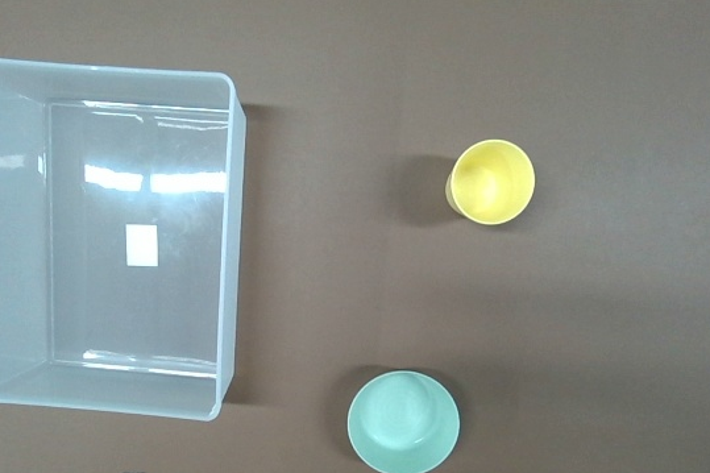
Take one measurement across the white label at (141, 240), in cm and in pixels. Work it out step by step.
Actual size ≈ 4.4 cm
Endpoints: (141, 225), (141, 265)
Size in the image = 265 − 225 = 40 px
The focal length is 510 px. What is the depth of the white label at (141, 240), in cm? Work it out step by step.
Distance = focal length × actual size / size in the image = 510 × 4.4 / 40 = 56.1 cm
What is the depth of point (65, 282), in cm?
58.1
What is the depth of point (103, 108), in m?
0.548
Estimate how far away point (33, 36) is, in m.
0.539
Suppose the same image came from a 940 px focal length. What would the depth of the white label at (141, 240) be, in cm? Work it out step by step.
Distance = focal length × actual size / size in the image = 940 × 4.4 / 40 = 103.4 cm
